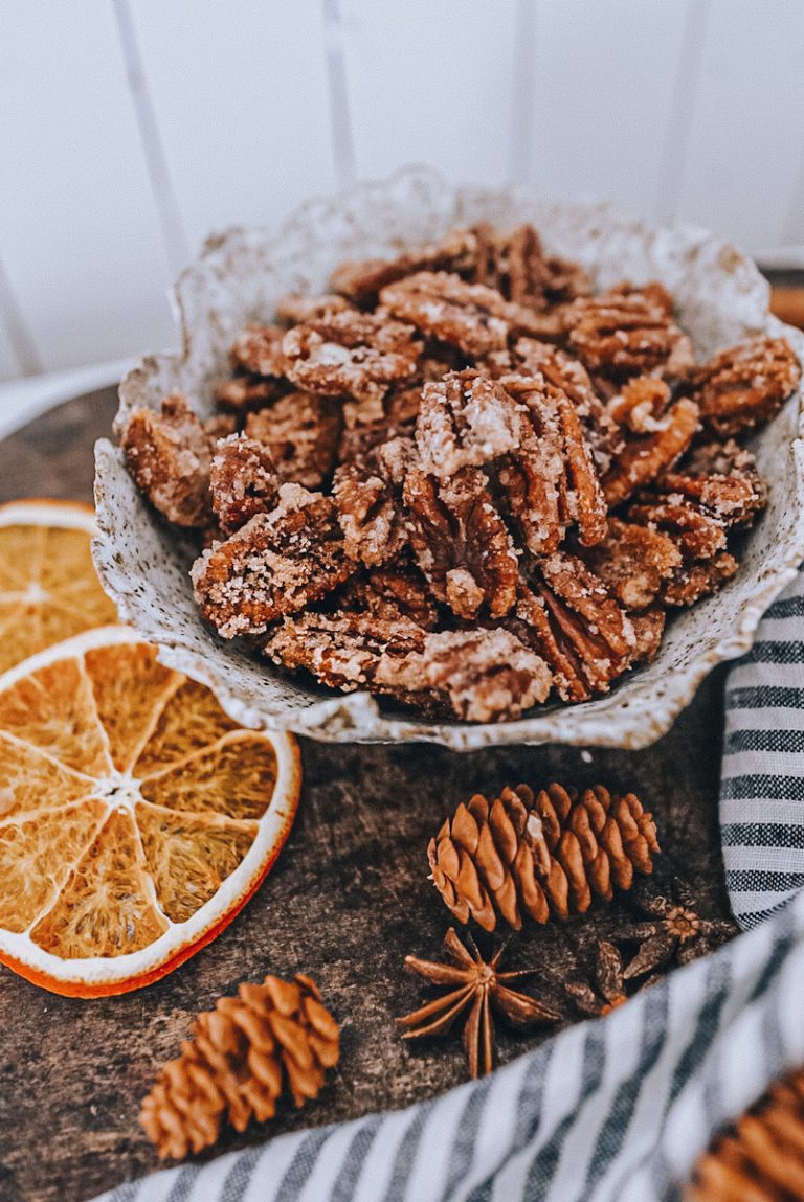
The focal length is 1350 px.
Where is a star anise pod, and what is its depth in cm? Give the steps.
Position in the image: (472, 999)
Opposite edges: (404, 966), (556, 1022)
Size in the image = √((556 − 404)² + (1022 − 966)²) = 162 px
Actual size ≈ 2.9 cm
Depth = focal length × actual size / size in the image = 1350 × 2.9 / 162 = 24.2 cm
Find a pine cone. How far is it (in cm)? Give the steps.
Position in the image: (538, 854)
Opposite edges: (432, 872), (653, 832)
Size in the image = √((653 − 432)² + (872 − 832)²) = 225 px
Actual size ≈ 4.2 cm
Depth = focal length × actual size / size in the image = 1350 × 4.2 / 225 = 25.2 cm
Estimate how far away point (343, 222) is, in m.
0.320
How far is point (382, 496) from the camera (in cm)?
25.1
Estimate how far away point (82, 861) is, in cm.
26.0
